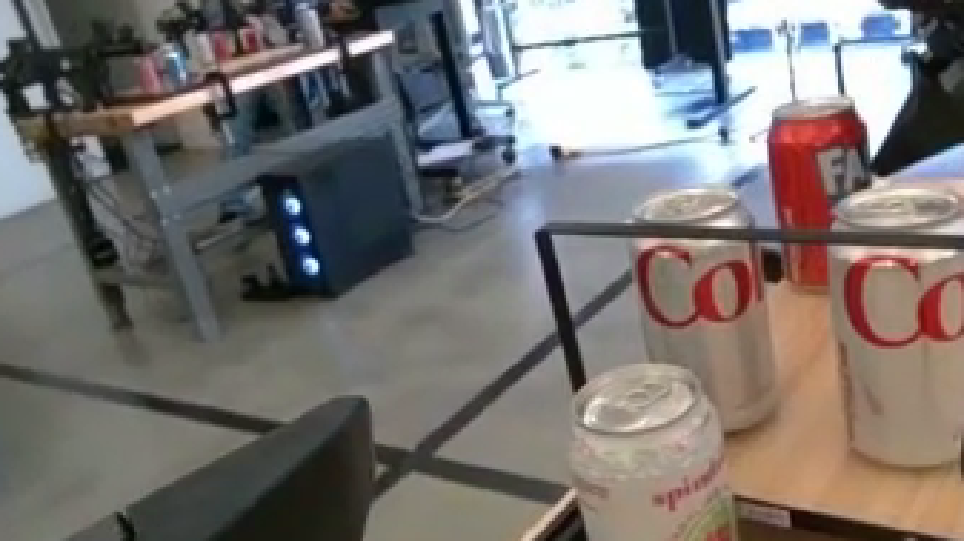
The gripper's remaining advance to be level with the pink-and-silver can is 217 mm.
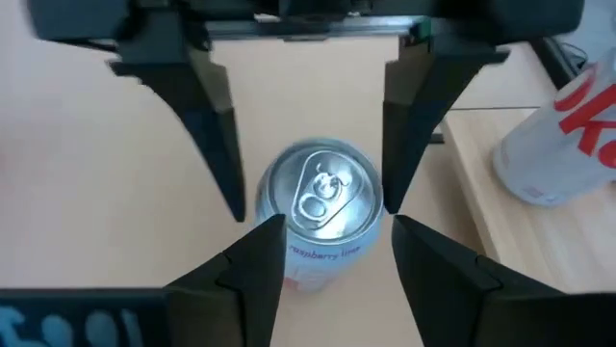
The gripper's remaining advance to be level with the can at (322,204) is 32 mm.
